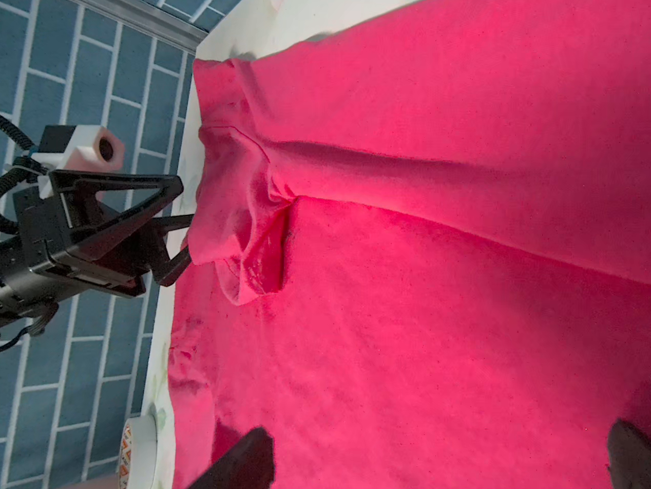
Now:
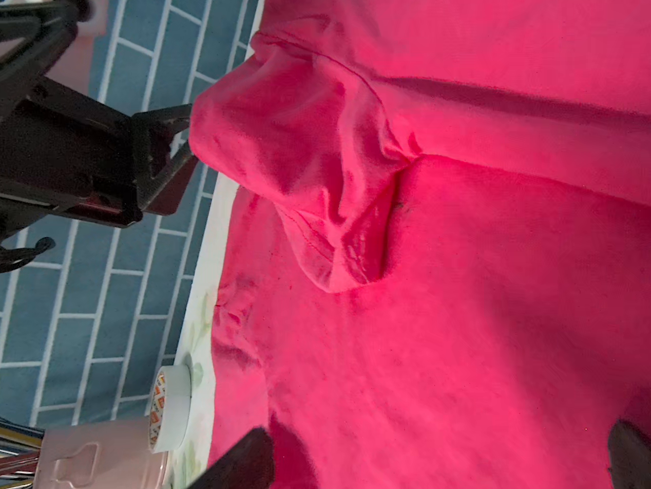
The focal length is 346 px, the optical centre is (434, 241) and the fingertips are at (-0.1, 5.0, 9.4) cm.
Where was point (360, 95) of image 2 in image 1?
[256, 157]
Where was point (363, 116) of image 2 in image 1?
[257, 172]
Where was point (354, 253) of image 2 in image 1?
[253, 273]
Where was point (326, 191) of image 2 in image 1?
[235, 231]
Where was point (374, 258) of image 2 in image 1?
[271, 275]
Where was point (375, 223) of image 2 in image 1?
[269, 249]
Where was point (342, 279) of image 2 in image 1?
[246, 293]
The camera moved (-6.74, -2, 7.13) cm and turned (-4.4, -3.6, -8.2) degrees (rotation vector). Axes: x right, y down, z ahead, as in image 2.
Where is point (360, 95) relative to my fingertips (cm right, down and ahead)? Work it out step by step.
In image 1: (256, 157)
Lens distortion: small
With the camera's turn undone = (256, 157) rotated by (4.4, 3.6, 8.2) degrees = (294, 108)
Shift in x = 294 - 360 = -66 px
Pixels from centre = 294 - 434 = -140 px
Depth = (focal length · move right - pixels from centre · move ahead) / shift = (346 · (-6.74) - (-140) · 7.13) / (-66) = (-2332.04 - (-998.2)) / (-66) = -1333.84 / (-66) = 20.2 cm
Right of the camera ≈ -4.3 cm
Down from the camera ≈ -8.0 cm
From the fingertips = (right, down, depth) - fingertips = (-4.3, -8.0, 20.2) - (-0.1, 5.0, 9.4) = (-4.2, -13.0, 10.8) cm
Between the fingers? no
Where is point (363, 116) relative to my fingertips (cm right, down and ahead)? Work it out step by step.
In image 1: (257, 172)
Lens distortion: small
With the camera's turn undone = (257, 172) rotated by (4.4, 3.6, 8.2) degrees = (293, 123)
Shift in x = 293 - 363 = -70 px
Pixels from centre = 293 - 434 = -141 px
Depth = (focal length · move right - pixels from centre · move ahead) / shift = (346 · (-6.74) - (-141) · 7.13) / (-70) = (-2332.04 - (-1005.33)) / (-70) = -1326.71 / (-70) = 19.0 cm
Right of the camera ≈ -3.9 cm
Down from the camera ≈ -6.4 cm
From the fingertips = (right, down, depth) - fingertips = (-3.9, -6.4, 19.0) - (-0.1, 5.0, 9.4) = (-3.8, -11.4, 9.6) cm
Between the fingers? no
